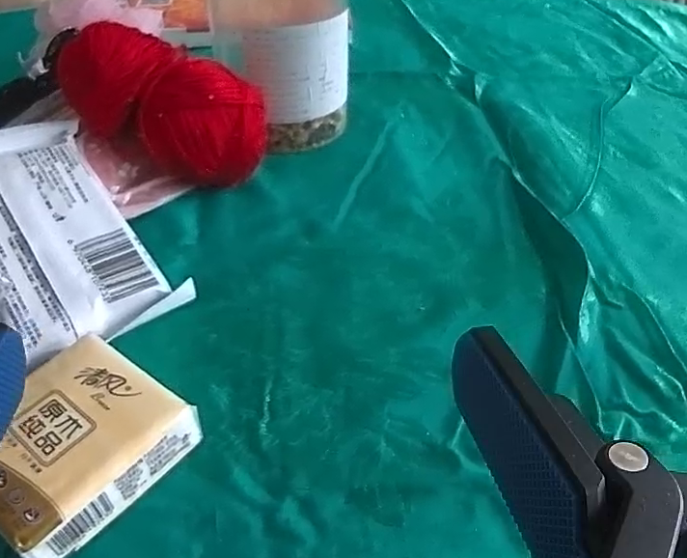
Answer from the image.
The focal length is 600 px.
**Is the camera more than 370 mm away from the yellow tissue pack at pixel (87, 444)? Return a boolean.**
False

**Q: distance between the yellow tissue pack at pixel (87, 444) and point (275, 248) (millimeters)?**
My estimate is 137 mm.

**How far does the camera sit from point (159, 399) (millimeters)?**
174 mm, roughly.

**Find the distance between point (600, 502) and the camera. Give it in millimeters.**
The depth is 74 mm.

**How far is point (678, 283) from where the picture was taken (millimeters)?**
About 260 mm.

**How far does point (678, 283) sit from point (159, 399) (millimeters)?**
Looks like 238 mm.

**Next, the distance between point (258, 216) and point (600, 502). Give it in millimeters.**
I get 238 mm.

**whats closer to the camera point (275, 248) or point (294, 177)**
Closer: point (275, 248)

